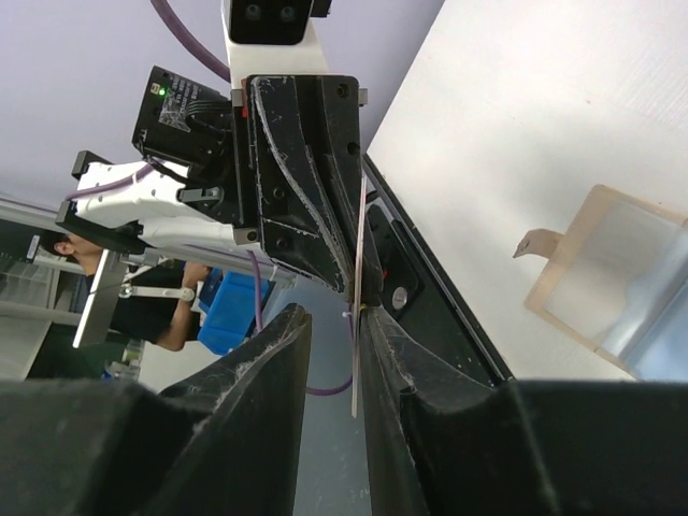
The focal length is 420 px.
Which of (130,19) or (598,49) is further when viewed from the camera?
(130,19)

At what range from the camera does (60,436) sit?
31 millimetres

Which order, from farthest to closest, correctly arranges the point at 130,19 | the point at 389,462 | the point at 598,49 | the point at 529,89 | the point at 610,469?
1. the point at 130,19
2. the point at 529,89
3. the point at 598,49
4. the point at 389,462
5. the point at 610,469

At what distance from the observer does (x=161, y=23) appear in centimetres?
60.2

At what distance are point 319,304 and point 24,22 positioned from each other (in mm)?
593

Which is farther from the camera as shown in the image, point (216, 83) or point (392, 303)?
point (216, 83)

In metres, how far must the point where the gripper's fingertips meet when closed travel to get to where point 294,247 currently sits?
0.09

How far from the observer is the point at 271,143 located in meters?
0.21

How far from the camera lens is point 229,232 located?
49.6cm

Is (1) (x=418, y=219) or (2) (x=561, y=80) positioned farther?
(1) (x=418, y=219)

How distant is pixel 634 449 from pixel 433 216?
494 millimetres

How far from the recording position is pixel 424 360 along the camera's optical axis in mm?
89

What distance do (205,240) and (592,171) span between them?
41.4 cm

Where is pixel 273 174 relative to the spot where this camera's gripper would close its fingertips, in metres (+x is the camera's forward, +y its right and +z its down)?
(0.075, -0.033, -0.061)

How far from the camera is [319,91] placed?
22.0 cm

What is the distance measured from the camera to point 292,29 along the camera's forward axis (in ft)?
0.74

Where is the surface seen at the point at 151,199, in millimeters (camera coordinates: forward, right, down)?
(409, -185, -54)

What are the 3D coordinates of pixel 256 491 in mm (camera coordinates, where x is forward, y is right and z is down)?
(66, -13, 37)

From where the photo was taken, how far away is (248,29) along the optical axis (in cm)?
22.1

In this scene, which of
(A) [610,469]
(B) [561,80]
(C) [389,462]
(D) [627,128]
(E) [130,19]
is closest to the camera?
(A) [610,469]

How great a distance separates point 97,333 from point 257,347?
1.03m

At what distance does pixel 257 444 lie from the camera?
55 millimetres

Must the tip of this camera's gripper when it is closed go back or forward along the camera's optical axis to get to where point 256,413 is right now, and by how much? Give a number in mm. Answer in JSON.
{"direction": "back", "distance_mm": 94}

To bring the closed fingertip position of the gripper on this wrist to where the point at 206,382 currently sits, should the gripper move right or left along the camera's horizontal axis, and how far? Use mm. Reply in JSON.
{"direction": "left", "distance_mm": 21}

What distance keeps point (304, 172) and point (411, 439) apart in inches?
6.81

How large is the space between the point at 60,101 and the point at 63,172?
0.391 feet

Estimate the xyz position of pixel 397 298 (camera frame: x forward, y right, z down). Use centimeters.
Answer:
(52.6, 7.0, 5.4)
